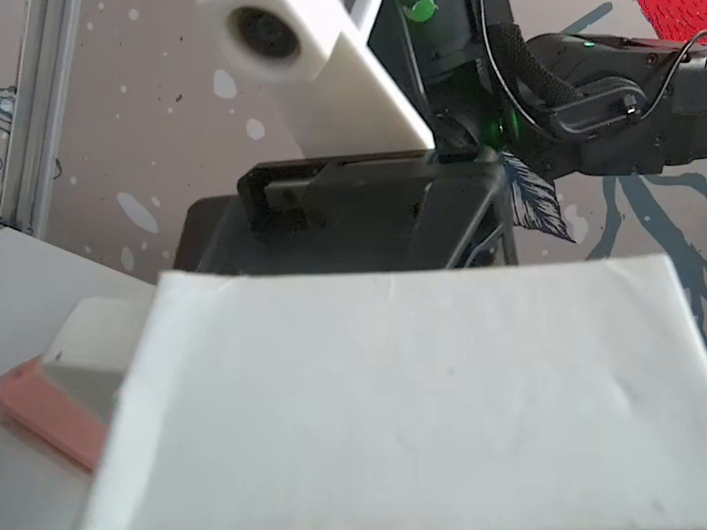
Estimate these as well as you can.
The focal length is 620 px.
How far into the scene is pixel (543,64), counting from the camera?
288 mm
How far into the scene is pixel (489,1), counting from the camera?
261 mm
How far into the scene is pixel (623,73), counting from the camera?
270 mm
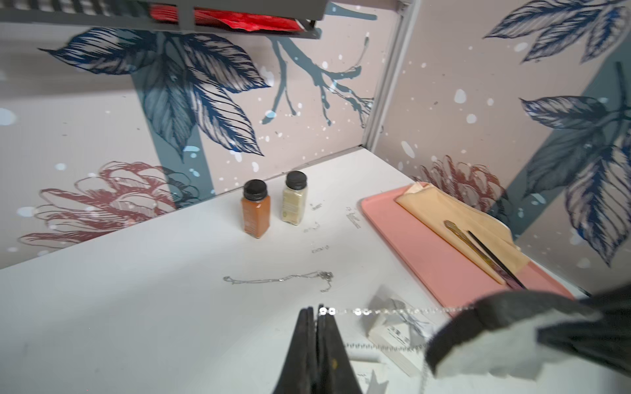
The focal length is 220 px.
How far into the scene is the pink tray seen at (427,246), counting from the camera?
487 mm
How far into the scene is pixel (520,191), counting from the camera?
548 mm
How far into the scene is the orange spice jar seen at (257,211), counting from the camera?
398 mm
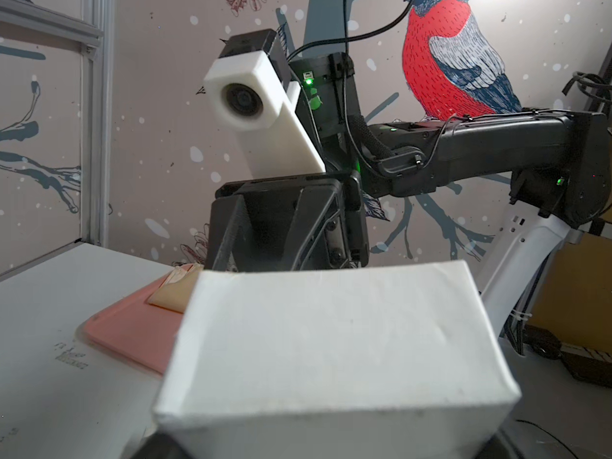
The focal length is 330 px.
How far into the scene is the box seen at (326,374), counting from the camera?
69 mm
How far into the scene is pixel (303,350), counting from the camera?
73 mm
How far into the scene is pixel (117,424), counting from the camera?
426 mm
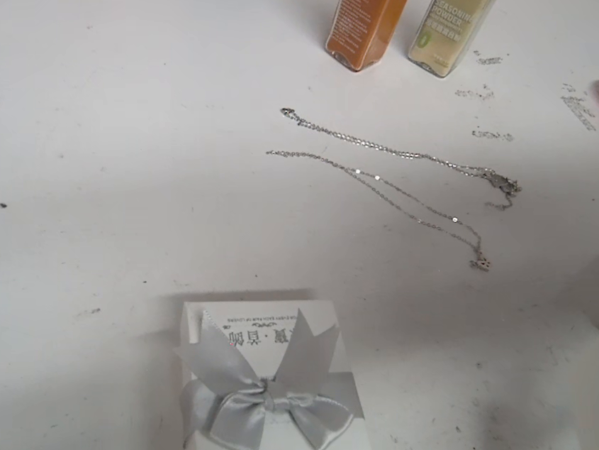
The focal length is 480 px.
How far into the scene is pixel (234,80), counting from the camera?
387 mm
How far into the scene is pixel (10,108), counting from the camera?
305 mm
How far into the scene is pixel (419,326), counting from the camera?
290 mm
